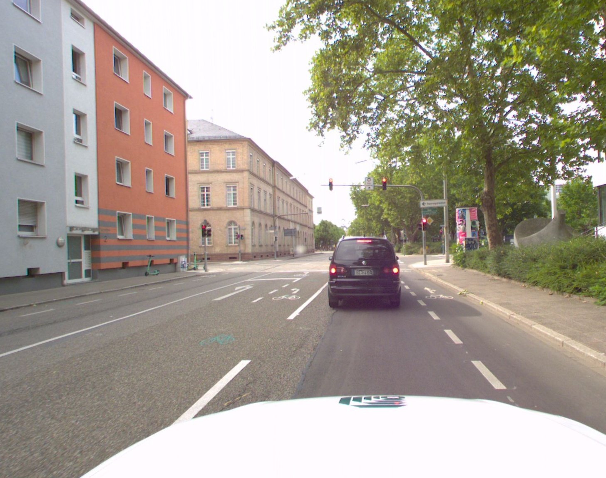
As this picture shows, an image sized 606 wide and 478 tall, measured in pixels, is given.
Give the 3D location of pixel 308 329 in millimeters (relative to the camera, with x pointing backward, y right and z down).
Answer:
(-7316, 152, 1605)

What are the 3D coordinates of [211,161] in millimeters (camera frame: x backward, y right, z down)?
(-47485, -9779, -8613)

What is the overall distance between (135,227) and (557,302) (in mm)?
21314

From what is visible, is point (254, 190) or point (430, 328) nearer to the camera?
point (430, 328)

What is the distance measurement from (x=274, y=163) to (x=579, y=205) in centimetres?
4190

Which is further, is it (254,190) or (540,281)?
(254,190)

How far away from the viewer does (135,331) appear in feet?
26.2

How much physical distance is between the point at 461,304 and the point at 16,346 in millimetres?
8764

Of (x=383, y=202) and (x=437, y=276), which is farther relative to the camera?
(x=383, y=202)

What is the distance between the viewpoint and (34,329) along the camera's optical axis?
904 cm

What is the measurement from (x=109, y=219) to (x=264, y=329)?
16.6 m

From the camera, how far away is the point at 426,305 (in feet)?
30.9

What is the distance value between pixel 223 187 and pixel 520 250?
38907mm

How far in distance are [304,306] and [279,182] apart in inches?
2081

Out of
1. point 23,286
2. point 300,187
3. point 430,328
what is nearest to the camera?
point 430,328

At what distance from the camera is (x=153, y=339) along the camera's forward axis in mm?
7170

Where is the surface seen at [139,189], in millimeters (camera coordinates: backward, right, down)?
(-24059, -8762, -2670)

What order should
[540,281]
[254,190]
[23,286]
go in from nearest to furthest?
[540,281] < [23,286] < [254,190]

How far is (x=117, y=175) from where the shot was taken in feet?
76.4

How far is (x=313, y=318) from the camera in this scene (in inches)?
330

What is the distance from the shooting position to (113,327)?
853 centimetres

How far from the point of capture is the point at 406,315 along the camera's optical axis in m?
8.32

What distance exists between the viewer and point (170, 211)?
2752 cm
